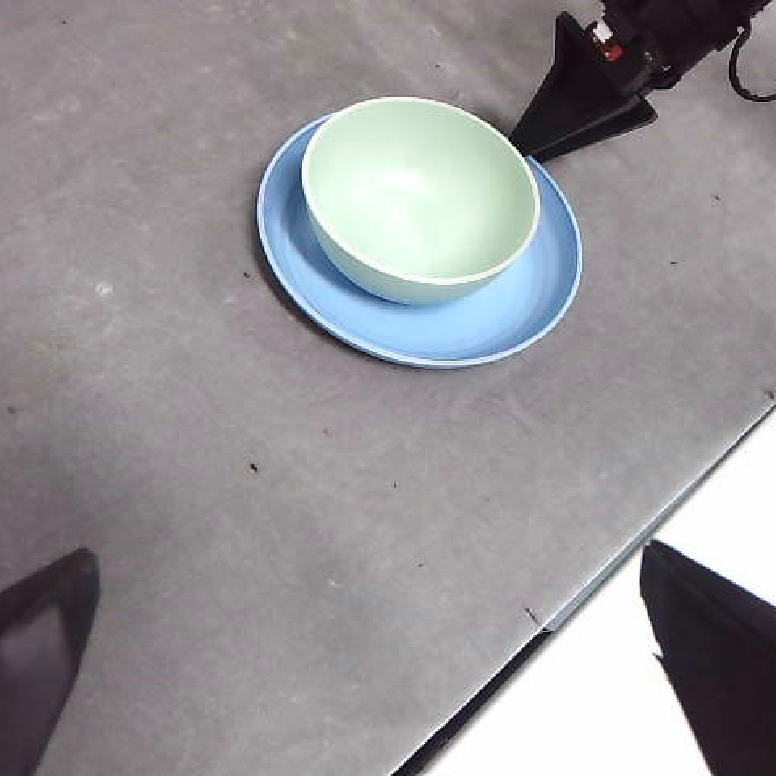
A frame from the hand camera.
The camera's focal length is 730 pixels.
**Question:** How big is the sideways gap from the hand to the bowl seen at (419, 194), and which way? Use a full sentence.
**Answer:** Laterally, the bowl seen at (419, 194) lies away from the gripper tips by 3.0 centimetres right.

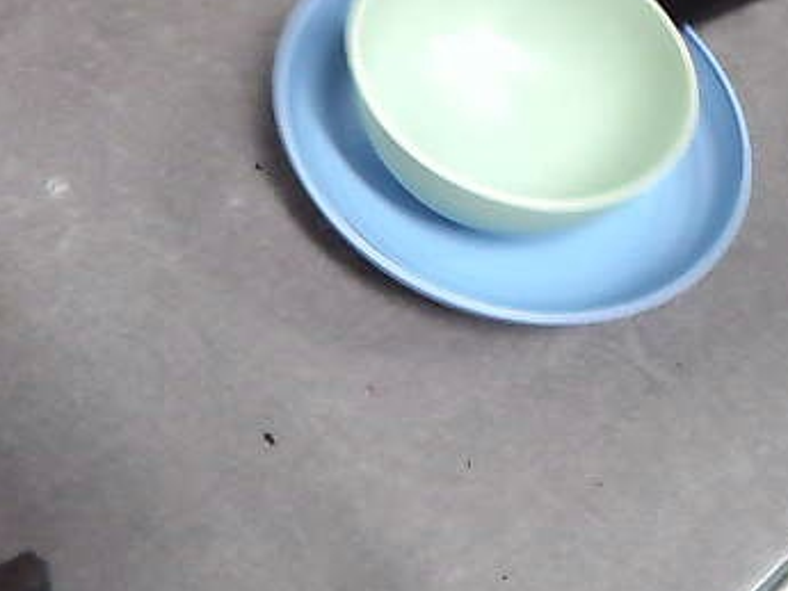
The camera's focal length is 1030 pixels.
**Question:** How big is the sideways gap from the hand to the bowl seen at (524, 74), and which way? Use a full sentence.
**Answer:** Laterally, the bowl seen at (524, 74) lies away from the gripper tips by 3.9 centimetres right.

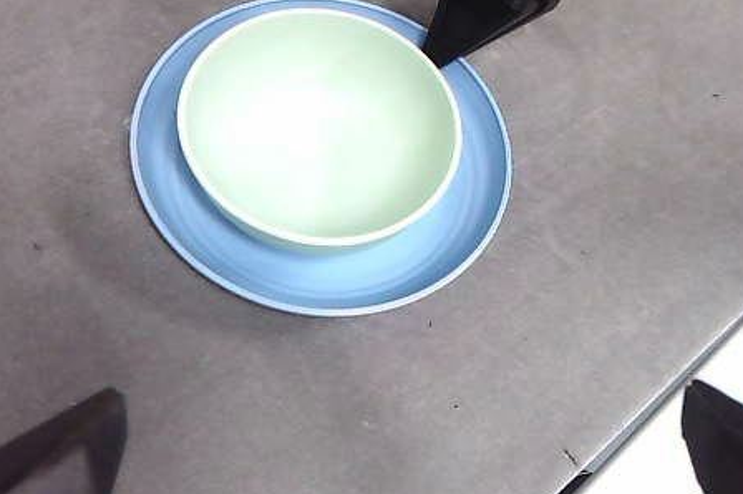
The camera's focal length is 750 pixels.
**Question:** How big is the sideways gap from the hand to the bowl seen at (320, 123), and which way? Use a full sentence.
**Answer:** Laterally, the bowl seen at (320, 123) lies away from the gripper tips by 5.0 centimetres left.

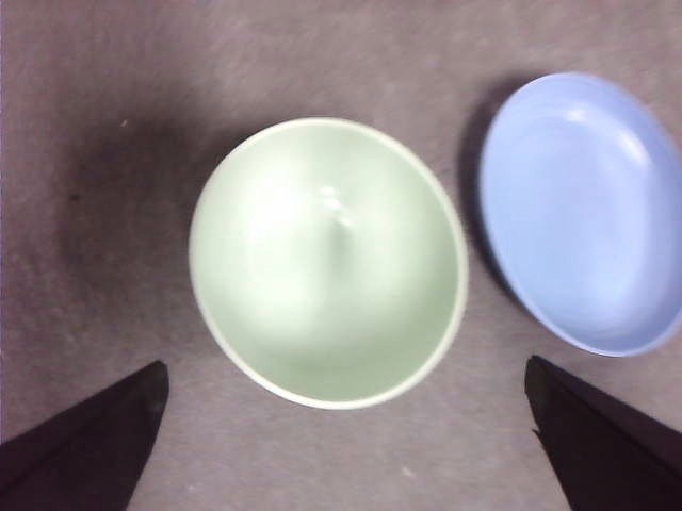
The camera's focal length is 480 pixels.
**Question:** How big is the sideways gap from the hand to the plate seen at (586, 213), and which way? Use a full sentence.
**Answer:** Laterally, the plate seen at (586, 213) lies away from the gripper tips by 17.3 centimetres right.

